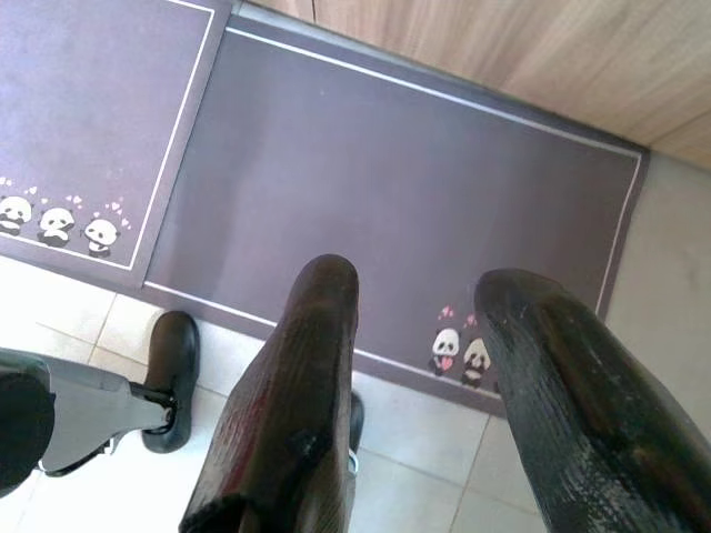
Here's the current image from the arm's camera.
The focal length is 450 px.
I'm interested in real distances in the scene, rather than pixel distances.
**Question:** Work out how far point <469, 364> is from point <510, 50>. A rough figure will do.
**Answer:** That's roughly 435 millimeters.

**Question:** depth from camera for point <483, 77>
A rough figure will do.
**Answer:** Close to 648 millimeters.

**Question:** Where along the depth axis is point <483, 234>, counting from the camera? A rough figure will do.
**Answer:** Roughly 685 millimeters.

**Question:** From this vantage point, how far off is point <469, 364>? A rough figure will do.
**Answer:** 667 millimeters.

**Question:** what's the real distance point <108, 490> to point <627, 304>
A rough figure will do.
**Answer:** About 820 millimeters apart.

**Question:** Tell me which of point <510, 50> and point <536, 171> is more distant from the lens.
**Answer:** The more distant is point <536, 171>.

**Question:** Point <108, 490> is how far from the camera? A rough figure will do.
**Answer:** It's roughly 658 millimeters from the lens.

